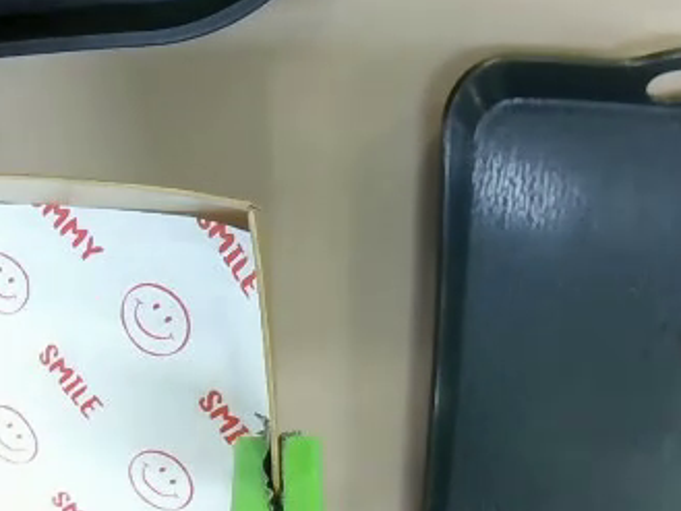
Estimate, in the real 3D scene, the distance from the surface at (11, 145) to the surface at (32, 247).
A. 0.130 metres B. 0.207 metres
B.
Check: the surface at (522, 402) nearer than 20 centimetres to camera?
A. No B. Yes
A.
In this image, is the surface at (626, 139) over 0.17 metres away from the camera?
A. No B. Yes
B.
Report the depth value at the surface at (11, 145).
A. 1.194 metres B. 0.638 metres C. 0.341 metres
C.
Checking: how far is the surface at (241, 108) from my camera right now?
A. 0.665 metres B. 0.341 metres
B.
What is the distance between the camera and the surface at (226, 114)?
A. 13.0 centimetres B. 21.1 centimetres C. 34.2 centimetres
C.
